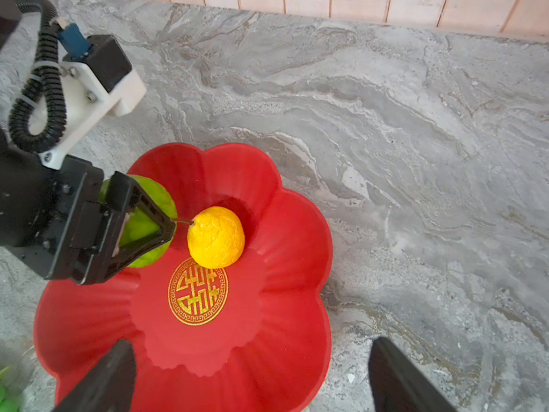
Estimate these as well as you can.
The gripper lines up with the yellow fruit at [216, 237] by moving to the left.
In image coordinates, the red flower-shaped fruit bowl at [228, 333] lies on the following side of the gripper: left.
Sliding the red flower-shaped fruit bowl at [228, 333] over to the yellow fruit at [216, 237] would move it in the image in this vertical direction: up.
